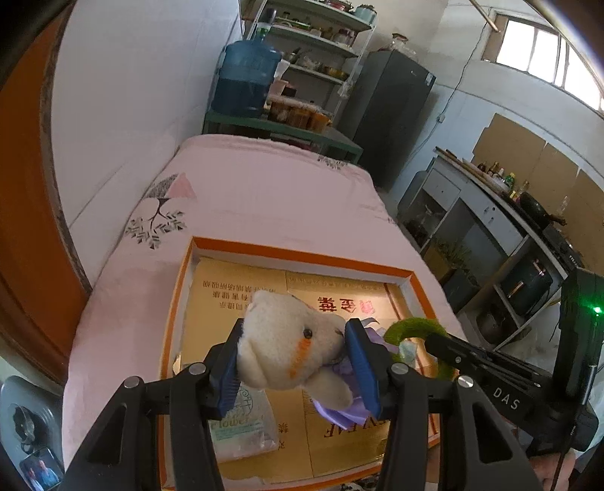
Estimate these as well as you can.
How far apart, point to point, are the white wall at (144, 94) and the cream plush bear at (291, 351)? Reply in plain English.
That's roughly 37.1 cm.
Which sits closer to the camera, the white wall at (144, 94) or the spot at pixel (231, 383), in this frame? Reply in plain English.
The spot at pixel (231, 383) is the nearer one.
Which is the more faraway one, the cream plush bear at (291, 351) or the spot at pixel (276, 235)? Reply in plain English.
The spot at pixel (276, 235) lies farther out.
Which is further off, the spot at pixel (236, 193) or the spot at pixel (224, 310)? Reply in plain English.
The spot at pixel (236, 193).
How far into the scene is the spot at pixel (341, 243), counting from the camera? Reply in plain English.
I'd estimate 36.4 cm.
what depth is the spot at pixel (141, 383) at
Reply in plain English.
The spot at pixel (141, 383) sits about 6.0 cm away.
